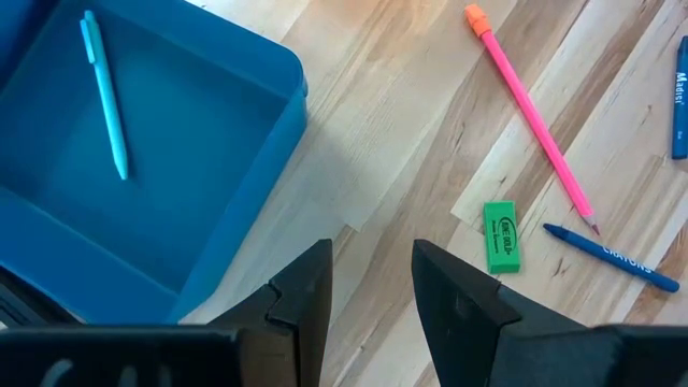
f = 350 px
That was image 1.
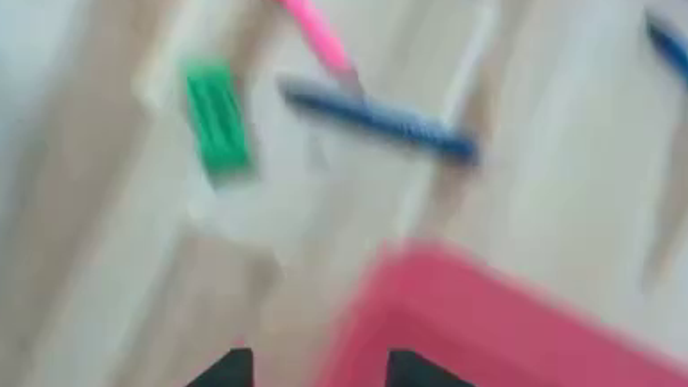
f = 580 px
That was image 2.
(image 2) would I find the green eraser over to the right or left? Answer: Left
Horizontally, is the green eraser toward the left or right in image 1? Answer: Right
